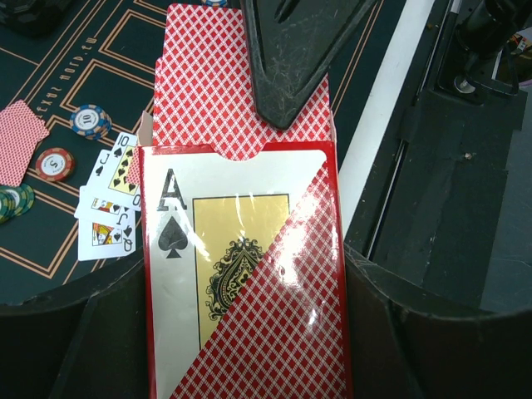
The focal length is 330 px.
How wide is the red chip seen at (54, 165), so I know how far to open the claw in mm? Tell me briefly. In reality, the red chip seen at (54, 165) is 43 mm wide.
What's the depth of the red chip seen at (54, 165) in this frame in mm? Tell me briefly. The range from the camera to the red chip seen at (54, 165) is 372 mm.
